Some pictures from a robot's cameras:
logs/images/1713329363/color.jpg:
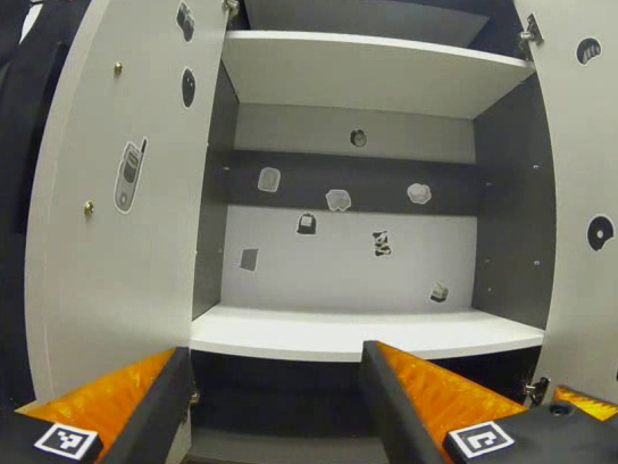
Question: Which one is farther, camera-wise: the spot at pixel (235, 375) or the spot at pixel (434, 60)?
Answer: the spot at pixel (235, 375)

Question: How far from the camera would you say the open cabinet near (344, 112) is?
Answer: about 72.6 cm

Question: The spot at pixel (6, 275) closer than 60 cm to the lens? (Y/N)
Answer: N

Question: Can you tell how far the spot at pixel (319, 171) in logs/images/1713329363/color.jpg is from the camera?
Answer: about 72.4 cm

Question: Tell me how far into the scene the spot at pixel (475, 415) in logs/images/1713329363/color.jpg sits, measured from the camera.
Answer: about 9.4 cm

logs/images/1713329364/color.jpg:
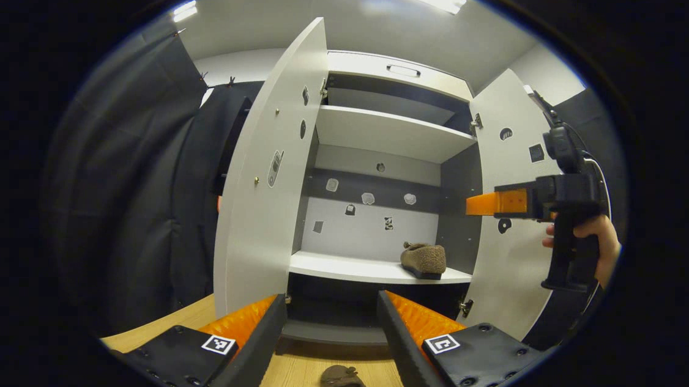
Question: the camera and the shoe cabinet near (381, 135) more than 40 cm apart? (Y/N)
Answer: Y

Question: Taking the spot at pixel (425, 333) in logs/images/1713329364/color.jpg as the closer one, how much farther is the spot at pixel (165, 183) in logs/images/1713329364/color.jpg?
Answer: about 53.8 cm

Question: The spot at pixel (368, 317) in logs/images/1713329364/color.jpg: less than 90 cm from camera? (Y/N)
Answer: Y

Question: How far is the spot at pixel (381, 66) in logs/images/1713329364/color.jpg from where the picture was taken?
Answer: about 52.3 cm

